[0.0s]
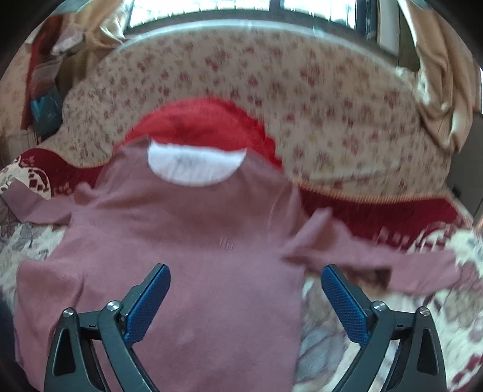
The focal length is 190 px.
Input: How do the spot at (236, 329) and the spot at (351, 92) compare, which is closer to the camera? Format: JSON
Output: {"result": "spot at (236, 329)"}
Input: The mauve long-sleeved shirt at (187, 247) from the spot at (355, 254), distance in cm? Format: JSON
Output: {"result_cm": 25.1}
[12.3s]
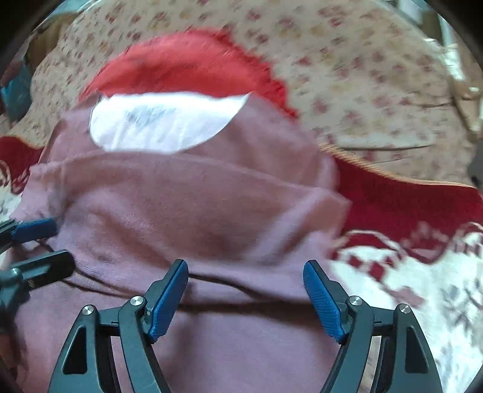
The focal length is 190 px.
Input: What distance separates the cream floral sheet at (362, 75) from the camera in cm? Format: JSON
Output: {"result_cm": 24.1}
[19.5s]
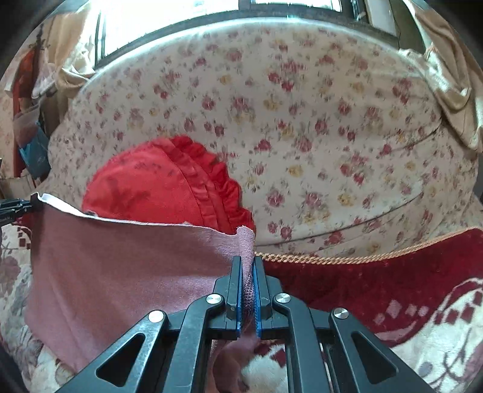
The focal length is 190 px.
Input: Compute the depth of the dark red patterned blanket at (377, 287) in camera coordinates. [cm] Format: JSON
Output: {"result_cm": 20.7}
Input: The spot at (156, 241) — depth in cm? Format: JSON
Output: {"result_cm": 14.3}
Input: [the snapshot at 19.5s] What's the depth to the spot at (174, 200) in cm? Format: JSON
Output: {"result_cm": 25.0}
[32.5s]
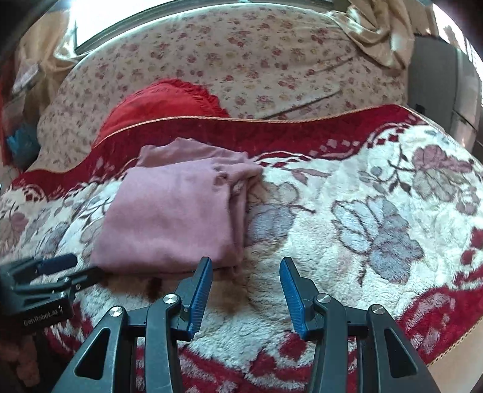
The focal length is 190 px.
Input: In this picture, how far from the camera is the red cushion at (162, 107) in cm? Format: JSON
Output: {"result_cm": 39.2}
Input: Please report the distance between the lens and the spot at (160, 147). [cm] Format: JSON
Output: {"result_cm": 34.3}
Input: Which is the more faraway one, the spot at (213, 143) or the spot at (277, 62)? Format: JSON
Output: {"result": "spot at (277, 62)"}
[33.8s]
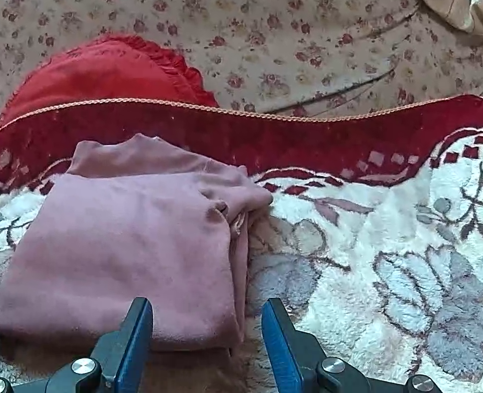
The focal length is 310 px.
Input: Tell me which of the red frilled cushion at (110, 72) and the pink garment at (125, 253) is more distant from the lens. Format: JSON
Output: {"result": "red frilled cushion"}
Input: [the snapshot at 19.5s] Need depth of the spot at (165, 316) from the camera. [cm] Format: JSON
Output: {"result_cm": 6.4}
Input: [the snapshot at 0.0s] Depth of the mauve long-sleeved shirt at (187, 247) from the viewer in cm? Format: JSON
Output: {"result_cm": 24.8}
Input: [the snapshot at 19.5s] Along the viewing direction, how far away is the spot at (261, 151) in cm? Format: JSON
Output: {"result_cm": 33.2}
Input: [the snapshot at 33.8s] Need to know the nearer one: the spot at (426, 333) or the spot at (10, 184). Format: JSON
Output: {"result": "spot at (426, 333)"}
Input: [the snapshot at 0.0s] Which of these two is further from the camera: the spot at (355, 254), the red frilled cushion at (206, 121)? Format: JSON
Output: {"result": "red frilled cushion at (206, 121)"}
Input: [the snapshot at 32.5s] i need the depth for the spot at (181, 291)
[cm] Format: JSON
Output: {"result_cm": 7.9}
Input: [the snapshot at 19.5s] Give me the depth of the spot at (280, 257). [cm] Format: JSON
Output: {"result_cm": 24.2}
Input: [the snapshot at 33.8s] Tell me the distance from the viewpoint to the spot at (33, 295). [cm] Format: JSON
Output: {"result_cm": 16.7}
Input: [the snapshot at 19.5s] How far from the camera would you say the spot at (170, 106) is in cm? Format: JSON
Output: {"result_cm": 33.1}
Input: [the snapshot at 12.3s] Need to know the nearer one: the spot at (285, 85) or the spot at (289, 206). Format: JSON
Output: {"result": "spot at (289, 206)"}
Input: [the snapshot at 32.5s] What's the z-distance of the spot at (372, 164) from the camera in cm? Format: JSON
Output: {"result_cm": 31.2}
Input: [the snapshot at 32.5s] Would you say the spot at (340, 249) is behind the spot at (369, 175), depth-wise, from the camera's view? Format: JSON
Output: {"result": false}
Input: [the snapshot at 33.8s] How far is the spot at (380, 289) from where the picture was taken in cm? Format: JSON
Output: {"result_cm": 22.1}
